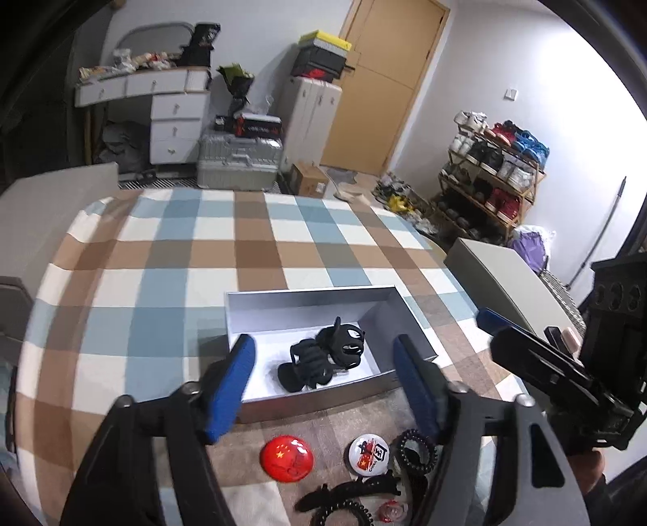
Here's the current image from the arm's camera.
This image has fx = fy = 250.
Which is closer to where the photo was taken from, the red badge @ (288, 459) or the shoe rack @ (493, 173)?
The closer one is the red badge.
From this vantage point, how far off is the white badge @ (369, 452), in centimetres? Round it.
About 18 centimetres.
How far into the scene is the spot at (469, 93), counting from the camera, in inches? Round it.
I'd estimate 53 inches.
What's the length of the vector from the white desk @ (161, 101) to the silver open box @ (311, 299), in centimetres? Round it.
Roughly 156 centimetres.
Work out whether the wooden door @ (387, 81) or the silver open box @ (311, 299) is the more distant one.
The wooden door is the farther one.
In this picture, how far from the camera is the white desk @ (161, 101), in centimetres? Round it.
94 centimetres from the camera.
